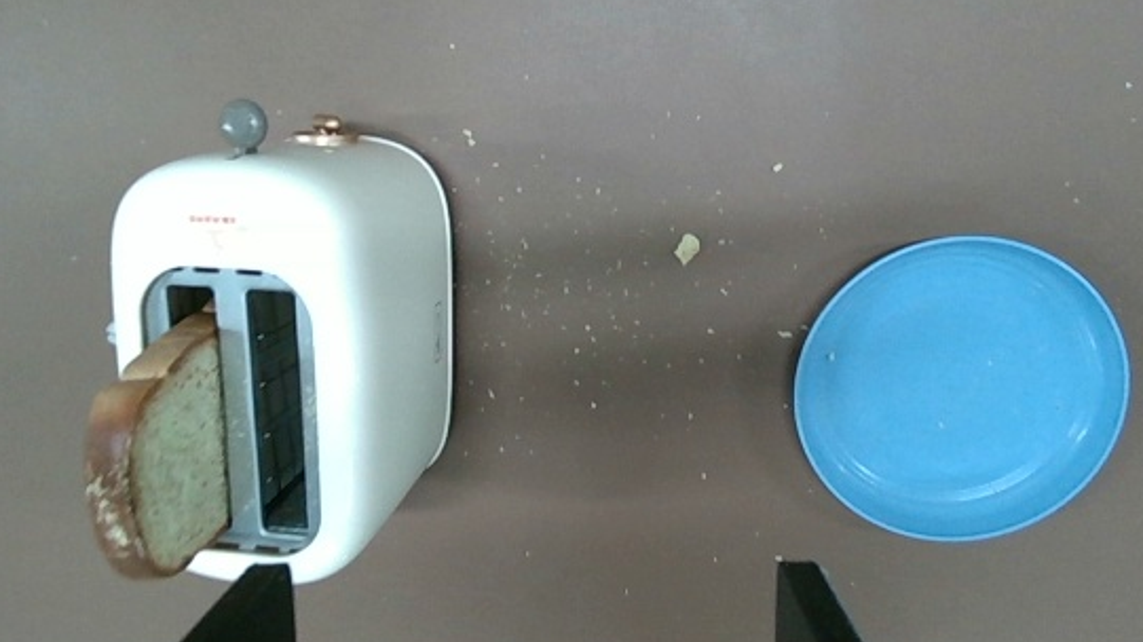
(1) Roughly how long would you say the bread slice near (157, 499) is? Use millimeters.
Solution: approx. 103 millimeters
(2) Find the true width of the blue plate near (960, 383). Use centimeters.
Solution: approx. 19.7 centimeters
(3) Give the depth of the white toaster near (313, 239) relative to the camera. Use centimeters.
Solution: approx. 38.0 centimeters
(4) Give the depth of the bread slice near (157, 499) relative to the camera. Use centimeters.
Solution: approx. 36.1 centimeters
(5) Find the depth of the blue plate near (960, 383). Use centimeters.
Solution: approx. 51.5 centimeters
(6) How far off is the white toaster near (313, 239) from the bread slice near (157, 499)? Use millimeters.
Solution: approx. 134 millimeters
